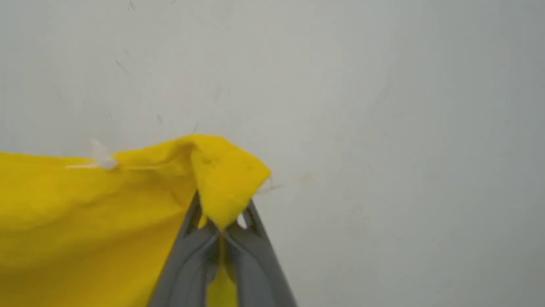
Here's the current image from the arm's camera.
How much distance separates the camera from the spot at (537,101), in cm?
roughly 40.5cm
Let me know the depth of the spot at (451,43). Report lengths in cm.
roughly 40.7cm
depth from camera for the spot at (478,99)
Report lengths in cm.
roughly 41.7cm
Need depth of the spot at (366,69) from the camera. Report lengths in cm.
roughly 43.4cm
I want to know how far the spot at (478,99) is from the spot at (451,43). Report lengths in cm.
roughly 7.4cm
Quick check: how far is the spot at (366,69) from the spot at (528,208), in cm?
roughly 26.6cm
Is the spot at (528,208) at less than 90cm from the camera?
yes
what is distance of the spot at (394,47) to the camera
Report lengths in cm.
roughly 42.0cm
